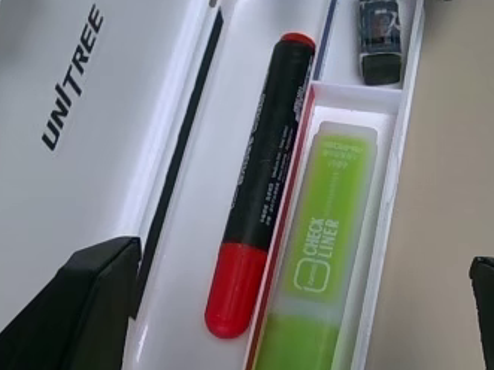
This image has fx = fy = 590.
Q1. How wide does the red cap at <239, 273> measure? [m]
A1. 0.016

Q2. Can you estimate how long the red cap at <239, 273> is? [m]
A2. 0.034

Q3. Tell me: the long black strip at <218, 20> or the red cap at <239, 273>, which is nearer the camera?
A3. red cap

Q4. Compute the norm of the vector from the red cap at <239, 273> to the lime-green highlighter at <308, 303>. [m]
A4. 0.027

